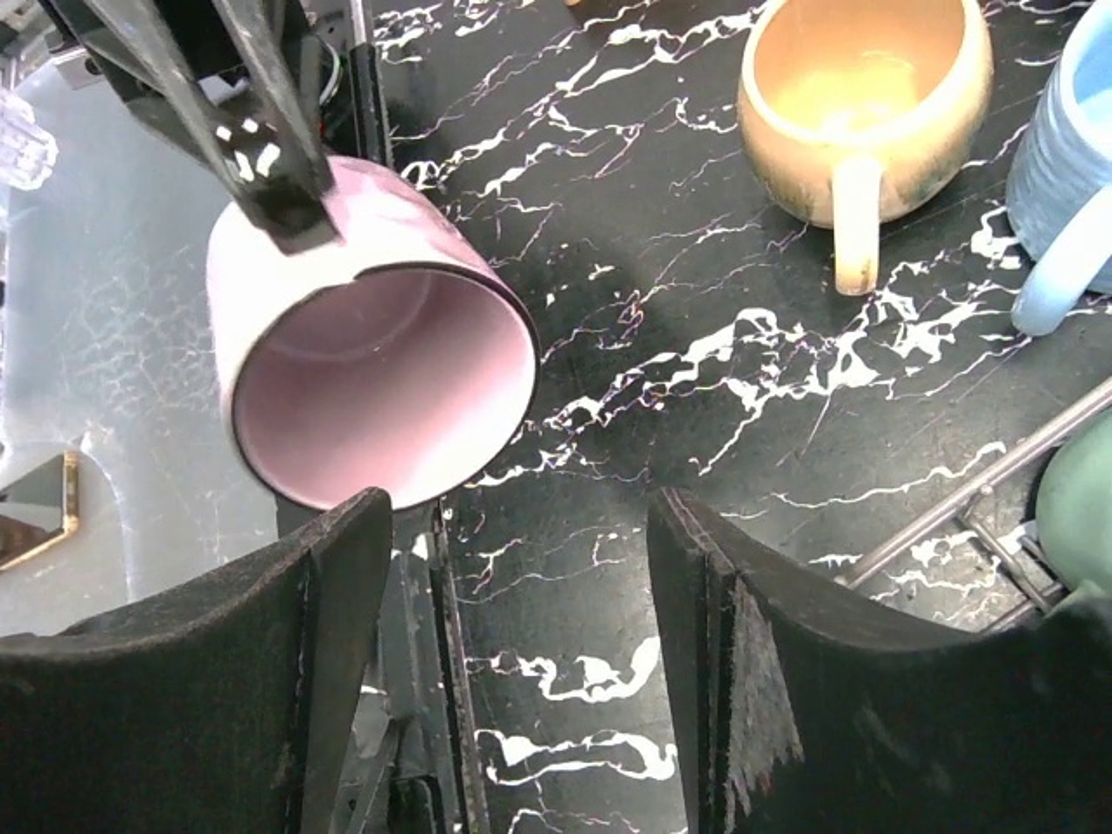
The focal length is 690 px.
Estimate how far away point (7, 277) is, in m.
0.72
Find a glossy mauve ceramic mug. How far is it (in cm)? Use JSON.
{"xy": [376, 351], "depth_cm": 24.7}
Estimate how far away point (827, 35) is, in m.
0.30
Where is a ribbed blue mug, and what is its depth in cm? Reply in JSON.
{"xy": [1060, 181], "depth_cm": 25.2}
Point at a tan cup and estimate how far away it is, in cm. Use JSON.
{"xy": [862, 96], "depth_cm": 32.3}
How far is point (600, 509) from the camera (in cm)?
36.7
